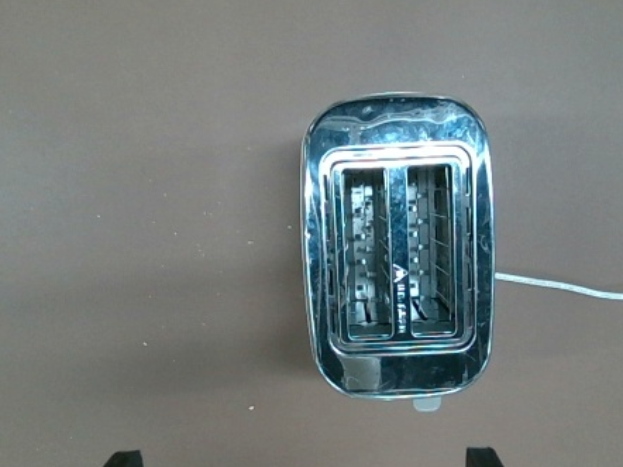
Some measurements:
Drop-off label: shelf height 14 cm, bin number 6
**Which object has the greater depth, point [238, 92] or point [406, 320]?**
Point [238, 92].

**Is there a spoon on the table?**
No, there is no spoon in view.

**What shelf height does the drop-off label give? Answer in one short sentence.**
The label gives a shelf height of 14 cm.

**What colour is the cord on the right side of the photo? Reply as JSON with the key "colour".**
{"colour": "white"}

**Range to the toaster at [398, 263]?**
43.6 centimetres.

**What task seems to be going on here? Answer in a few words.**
Possibly using or moving a toaster.

